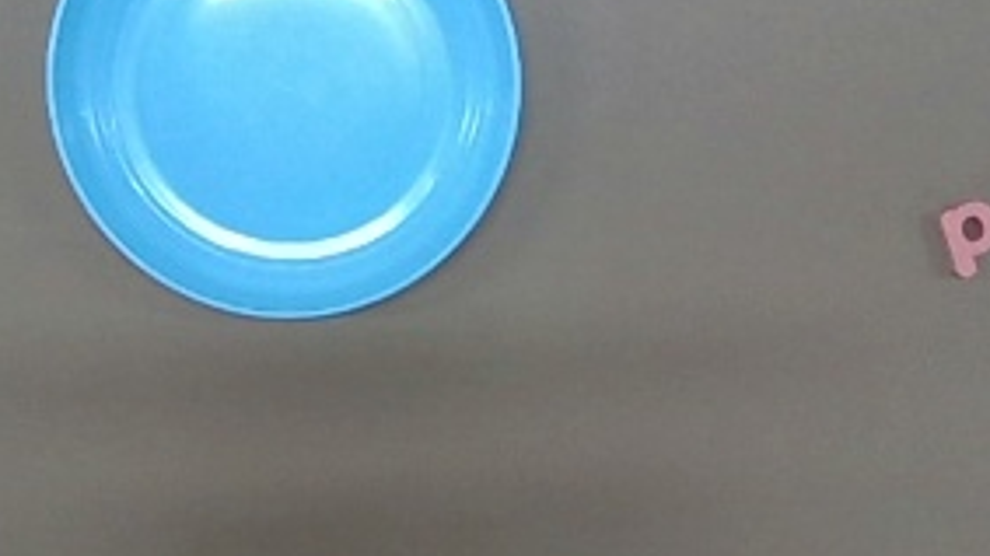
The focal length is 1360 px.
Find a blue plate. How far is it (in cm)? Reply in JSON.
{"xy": [285, 64], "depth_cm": 58.4}
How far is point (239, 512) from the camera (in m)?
0.618
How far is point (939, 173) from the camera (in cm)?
60.8
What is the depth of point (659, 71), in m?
0.597
